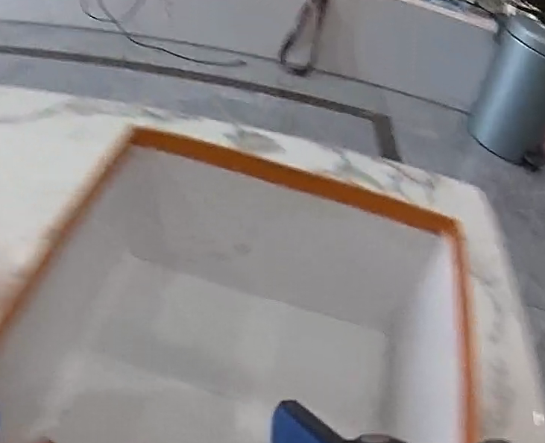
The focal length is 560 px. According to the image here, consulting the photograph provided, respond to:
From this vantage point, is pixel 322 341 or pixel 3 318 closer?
pixel 3 318

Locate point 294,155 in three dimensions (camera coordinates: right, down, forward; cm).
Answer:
(2.3, -6.6, 55.9)

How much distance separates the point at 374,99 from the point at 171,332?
55.72 inches

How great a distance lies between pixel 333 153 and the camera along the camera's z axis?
0.580m

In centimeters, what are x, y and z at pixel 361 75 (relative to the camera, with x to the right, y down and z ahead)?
(29.4, -45.4, 170.7)

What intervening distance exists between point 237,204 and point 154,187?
0.180 ft

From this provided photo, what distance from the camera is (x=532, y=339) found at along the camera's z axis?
40.86 inches

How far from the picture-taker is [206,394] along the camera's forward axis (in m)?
0.331

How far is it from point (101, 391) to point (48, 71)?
1304 mm

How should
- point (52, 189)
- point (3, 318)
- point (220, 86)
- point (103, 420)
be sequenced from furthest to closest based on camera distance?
point (220, 86)
point (52, 189)
point (103, 420)
point (3, 318)

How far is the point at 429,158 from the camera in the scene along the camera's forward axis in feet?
4.816

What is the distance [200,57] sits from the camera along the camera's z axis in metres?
1.618

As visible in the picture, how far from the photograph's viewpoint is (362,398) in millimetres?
355

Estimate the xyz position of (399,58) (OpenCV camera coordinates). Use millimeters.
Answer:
(411, -500, 1658)

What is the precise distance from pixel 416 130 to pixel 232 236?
4.272 ft

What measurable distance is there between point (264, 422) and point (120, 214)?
0.160m

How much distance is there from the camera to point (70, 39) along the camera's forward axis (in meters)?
1.568

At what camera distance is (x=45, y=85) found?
4.426 feet

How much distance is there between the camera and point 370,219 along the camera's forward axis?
34.4 centimetres

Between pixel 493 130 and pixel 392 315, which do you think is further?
pixel 493 130

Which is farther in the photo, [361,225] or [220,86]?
[220,86]

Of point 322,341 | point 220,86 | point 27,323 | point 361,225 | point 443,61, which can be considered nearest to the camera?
point 27,323

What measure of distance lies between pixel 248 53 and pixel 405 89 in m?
0.505
